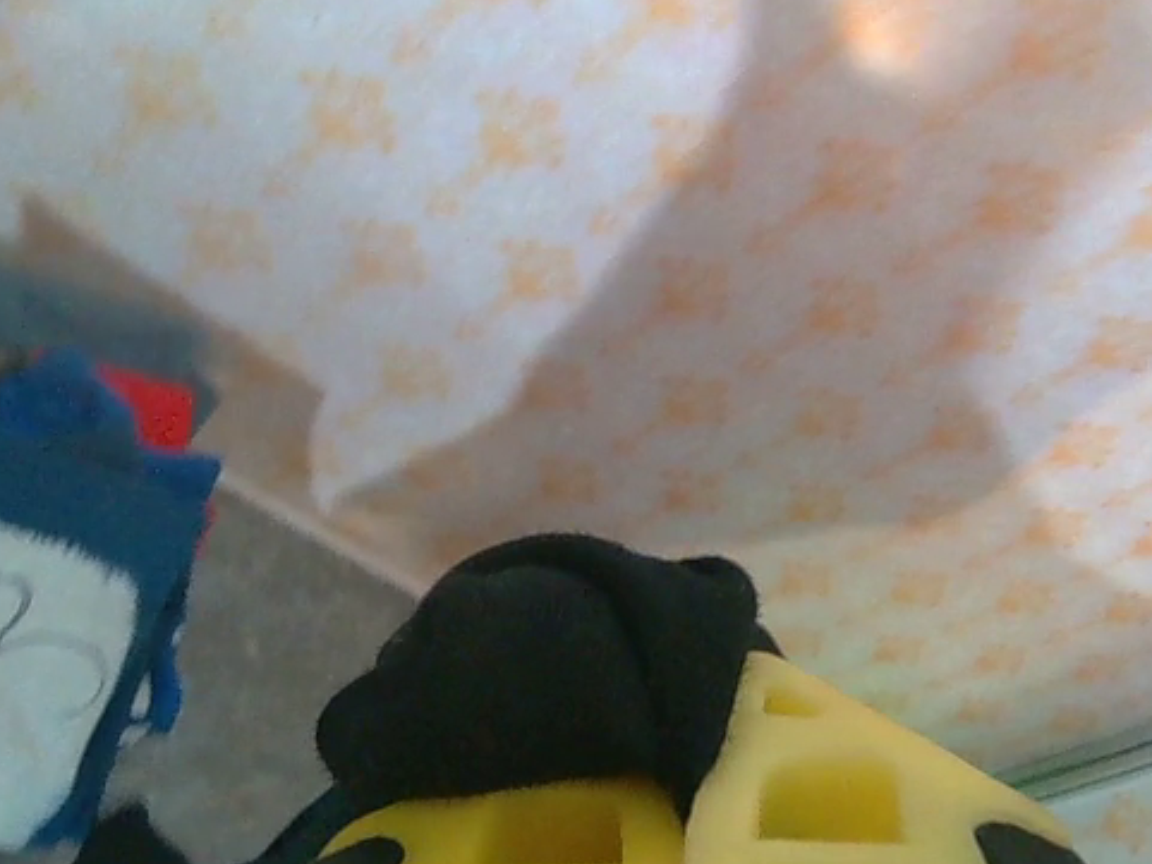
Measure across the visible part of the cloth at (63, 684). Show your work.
Actual size ≈ 17.6 cm
Edge pixels: (63, 453), (63, 838)
Size in the image = 838 − 453 = 385 px
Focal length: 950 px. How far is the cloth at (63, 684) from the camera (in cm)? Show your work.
Depth = focal length × actual size / size in the image = 950 × 17.6 / 385 = 43.4 cm
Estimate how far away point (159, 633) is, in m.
0.48
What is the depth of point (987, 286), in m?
0.58
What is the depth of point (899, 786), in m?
0.07
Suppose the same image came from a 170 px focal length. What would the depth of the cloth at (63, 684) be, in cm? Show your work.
Depth = focal length × actual size / size in the image = 170 × 17.6 / 385 = 7.8 cm
